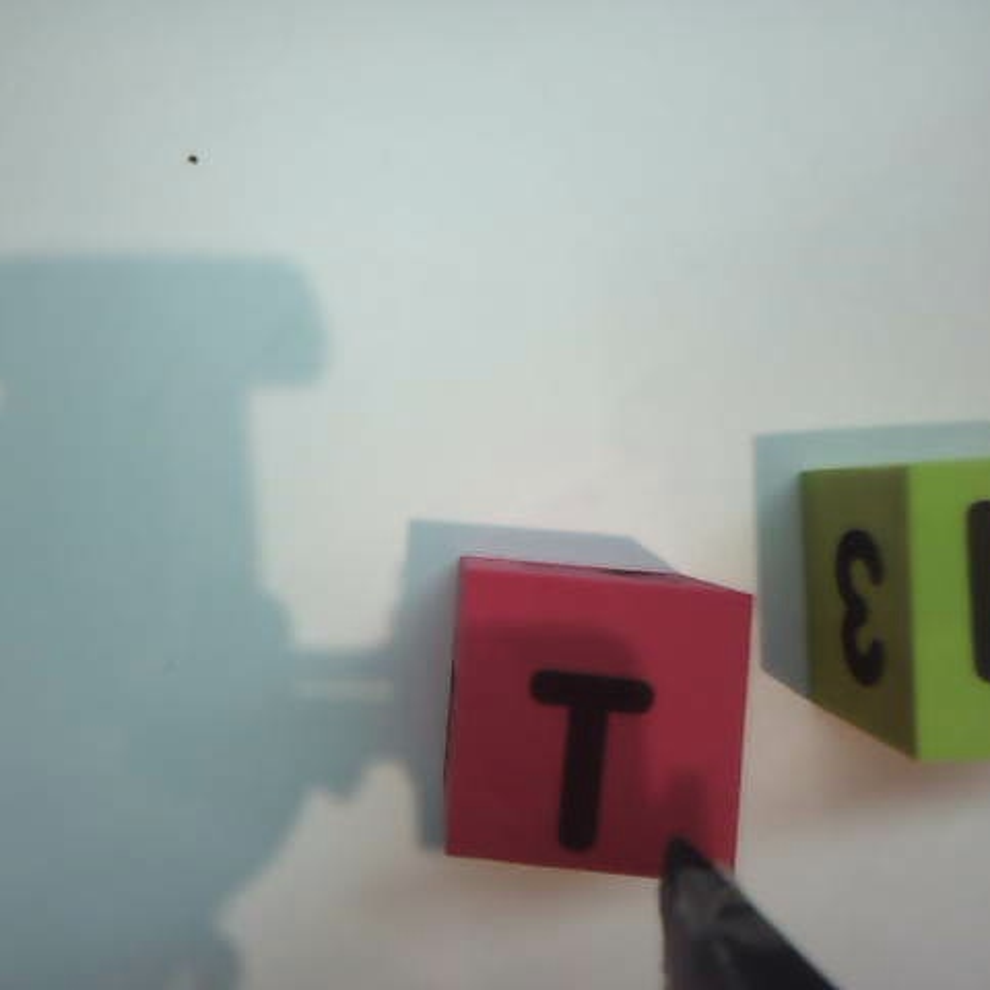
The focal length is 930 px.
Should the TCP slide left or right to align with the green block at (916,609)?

To center on the green block at (916,609), the arm must translate right.

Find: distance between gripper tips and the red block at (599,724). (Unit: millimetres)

The red block at (599,724) sits 80 mm from the gripper's fingertips.

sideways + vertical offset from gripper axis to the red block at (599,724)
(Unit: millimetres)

To line the gripper up with the red block at (599,724) in its own frame, it should move 46 mm to the right and 32 mm down.

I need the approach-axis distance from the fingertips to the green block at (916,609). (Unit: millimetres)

Counting only the direction the gripper points, the green block at (916,609) is ahead of the jaw tips by 66 mm.

